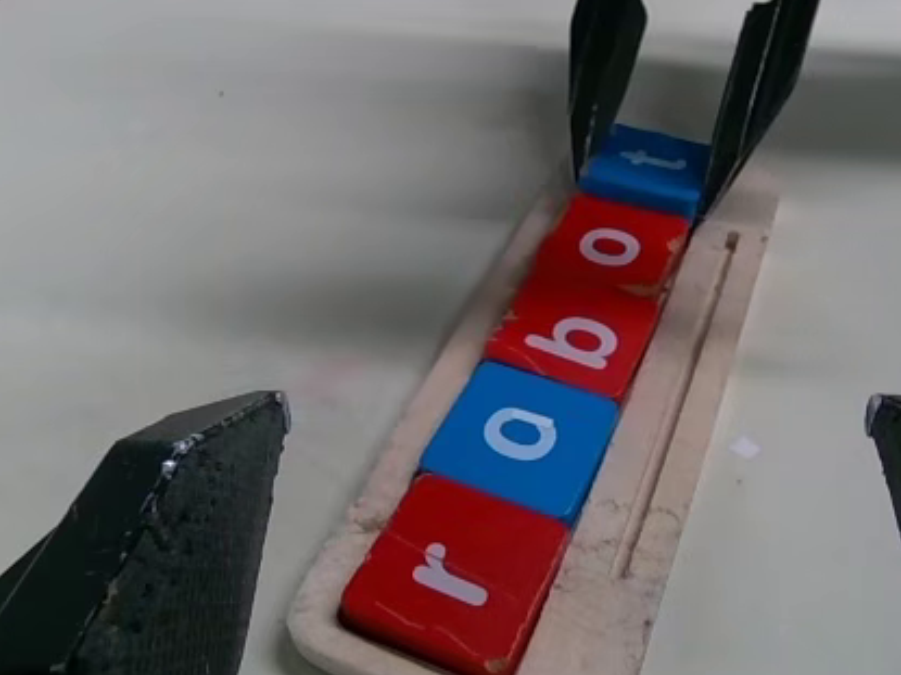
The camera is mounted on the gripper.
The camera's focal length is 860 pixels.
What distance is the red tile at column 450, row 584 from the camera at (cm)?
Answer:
Around 14.9 centimeters.
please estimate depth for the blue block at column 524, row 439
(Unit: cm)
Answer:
Estimated at 17.2 centimeters.
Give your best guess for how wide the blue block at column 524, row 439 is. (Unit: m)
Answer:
Just about 0.032 meters.
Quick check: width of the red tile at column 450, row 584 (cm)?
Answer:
That'd be about 3.2 centimeters.
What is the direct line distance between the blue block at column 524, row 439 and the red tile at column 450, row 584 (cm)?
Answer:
Approximately 3.5 centimeters.
